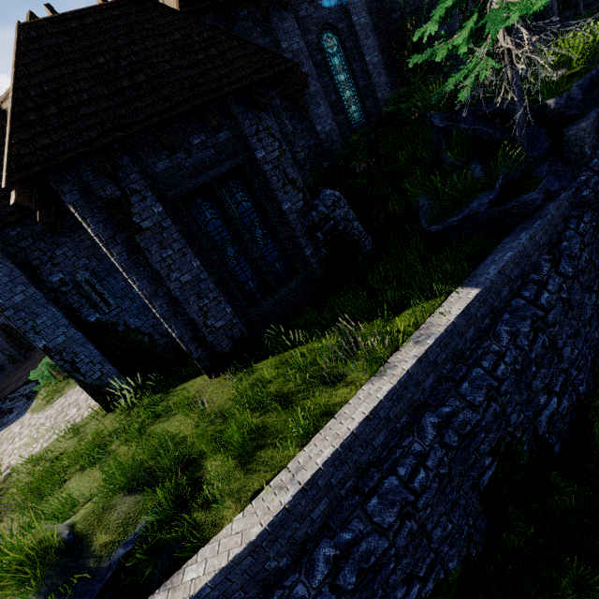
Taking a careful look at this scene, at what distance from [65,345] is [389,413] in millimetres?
9221

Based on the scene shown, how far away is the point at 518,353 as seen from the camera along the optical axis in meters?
6.46

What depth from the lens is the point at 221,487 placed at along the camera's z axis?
197 inches

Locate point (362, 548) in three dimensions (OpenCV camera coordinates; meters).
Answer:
(0.99, 3.89, 4.67)

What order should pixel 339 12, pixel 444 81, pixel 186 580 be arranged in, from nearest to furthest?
pixel 186 580 → pixel 444 81 → pixel 339 12

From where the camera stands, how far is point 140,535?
4785mm

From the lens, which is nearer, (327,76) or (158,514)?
(158,514)

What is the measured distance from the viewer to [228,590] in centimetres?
420

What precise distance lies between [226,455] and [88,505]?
2781 millimetres

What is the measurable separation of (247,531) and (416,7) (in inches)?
714

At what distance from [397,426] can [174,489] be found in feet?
13.7

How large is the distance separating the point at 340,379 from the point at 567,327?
18.7 ft

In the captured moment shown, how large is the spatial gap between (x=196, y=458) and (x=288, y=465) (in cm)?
224

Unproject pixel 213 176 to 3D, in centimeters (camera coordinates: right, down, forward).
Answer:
(-216, -310, 754)

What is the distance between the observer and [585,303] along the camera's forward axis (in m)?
7.70

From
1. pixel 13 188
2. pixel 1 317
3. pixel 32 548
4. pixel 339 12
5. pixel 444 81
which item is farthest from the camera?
pixel 1 317

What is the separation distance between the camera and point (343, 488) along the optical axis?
5000mm

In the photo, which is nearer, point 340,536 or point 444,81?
point 340,536

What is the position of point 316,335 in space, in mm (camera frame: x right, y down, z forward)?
(447, 931, 7738)

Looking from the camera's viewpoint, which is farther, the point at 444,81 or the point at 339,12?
the point at 339,12

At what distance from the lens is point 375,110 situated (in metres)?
13.8

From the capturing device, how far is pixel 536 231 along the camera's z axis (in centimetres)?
730

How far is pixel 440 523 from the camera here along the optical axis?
17.4ft
